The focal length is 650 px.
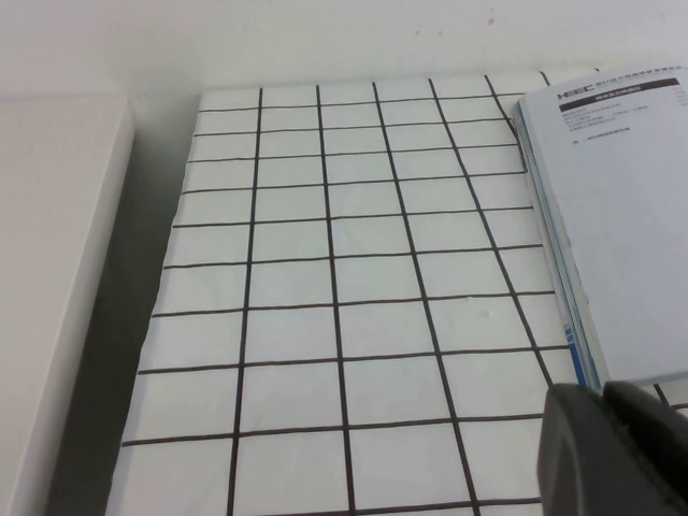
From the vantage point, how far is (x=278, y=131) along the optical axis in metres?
0.511

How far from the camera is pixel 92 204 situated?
0.438 meters

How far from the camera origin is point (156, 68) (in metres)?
0.543

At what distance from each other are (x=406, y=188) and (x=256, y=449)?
0.223 metres

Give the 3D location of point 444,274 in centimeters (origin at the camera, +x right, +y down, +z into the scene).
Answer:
(6.1, 0.5, 38.0)

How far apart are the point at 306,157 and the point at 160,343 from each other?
0.198 meters

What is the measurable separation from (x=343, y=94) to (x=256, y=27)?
0.291 ft

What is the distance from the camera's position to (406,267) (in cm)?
38.6

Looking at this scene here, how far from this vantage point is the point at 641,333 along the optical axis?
1.113ft

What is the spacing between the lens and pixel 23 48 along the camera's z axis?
1.708ft

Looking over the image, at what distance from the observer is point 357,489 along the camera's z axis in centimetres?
27.8

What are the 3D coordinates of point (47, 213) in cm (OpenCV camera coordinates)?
(-19.2, -3.5, 43.0)

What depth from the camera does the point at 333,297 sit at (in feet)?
1.207

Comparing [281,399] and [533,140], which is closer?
[281,399]

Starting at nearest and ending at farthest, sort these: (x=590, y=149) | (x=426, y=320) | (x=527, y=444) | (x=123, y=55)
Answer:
(x=527, y=444) → (x=426, y=320) → (x=590, y=149) → (x=123, y=55)

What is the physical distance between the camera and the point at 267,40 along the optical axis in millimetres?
536

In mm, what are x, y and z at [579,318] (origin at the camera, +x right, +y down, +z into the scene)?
(128, 28, 349)

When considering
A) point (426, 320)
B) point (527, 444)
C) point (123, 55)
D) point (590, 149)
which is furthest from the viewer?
point (123, 55)

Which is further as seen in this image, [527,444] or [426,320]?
[426,320]

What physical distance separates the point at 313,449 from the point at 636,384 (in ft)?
0.524

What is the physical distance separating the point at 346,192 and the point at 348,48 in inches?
6.60

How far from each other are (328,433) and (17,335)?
17.7cm

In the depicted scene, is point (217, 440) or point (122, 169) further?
point (122, 169)
